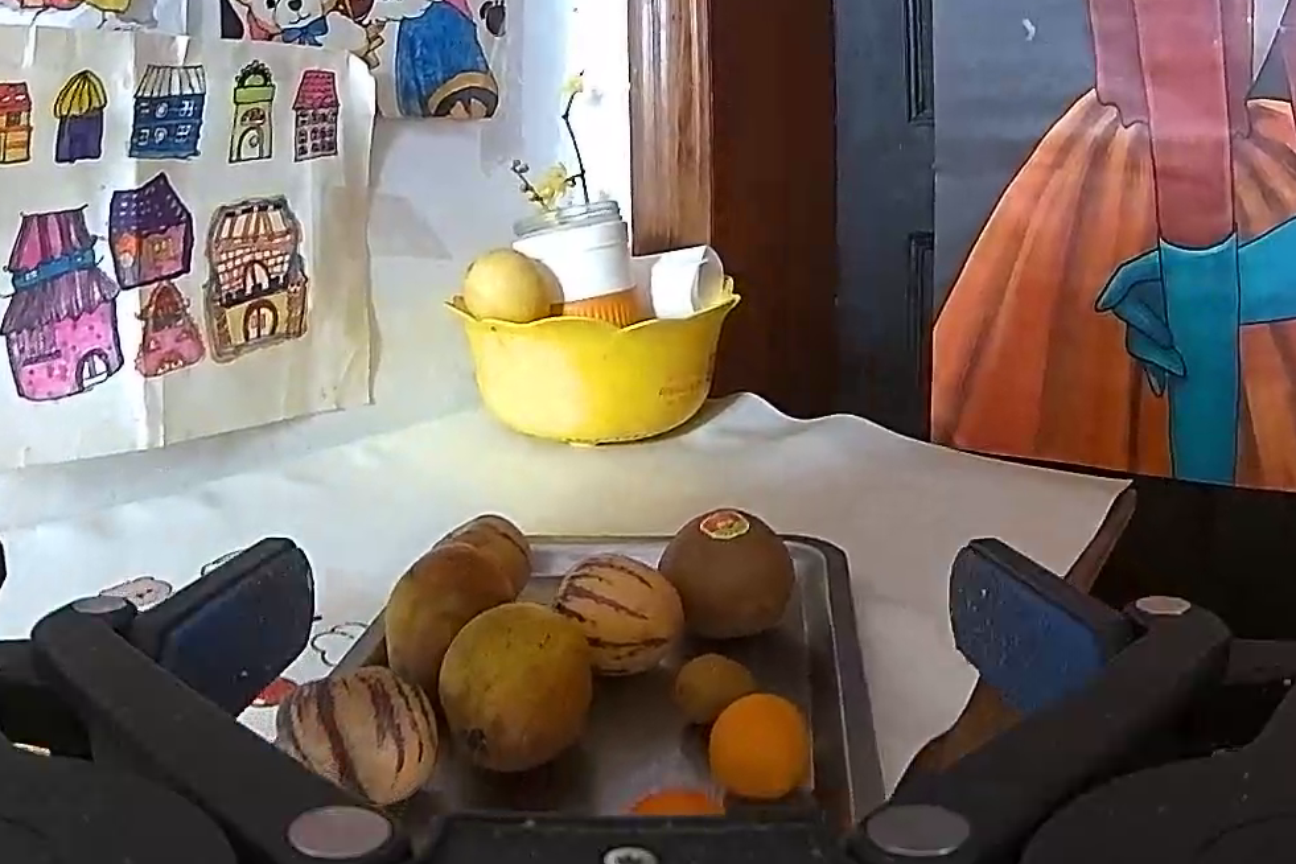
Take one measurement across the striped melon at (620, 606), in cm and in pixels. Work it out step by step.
Real size ≈ 4.9 cm
Endpoints: (588, 559), (657, 662)
Size in the image = sqrt((657 - 588)^2 + (662 - 559)^2) = 124 px
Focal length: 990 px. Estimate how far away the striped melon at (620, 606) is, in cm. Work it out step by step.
Distance = focal length * real size / size in the image = 990 * 4.9 / 124 = 39.1 cm
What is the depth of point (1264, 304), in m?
0.734
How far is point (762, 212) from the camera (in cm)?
85.4
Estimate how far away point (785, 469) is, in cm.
63.7
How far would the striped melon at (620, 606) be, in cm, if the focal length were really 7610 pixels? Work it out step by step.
Distance = focal length * real size / size in the image = 7610 * 4.9 / 124 = 300.7 cm
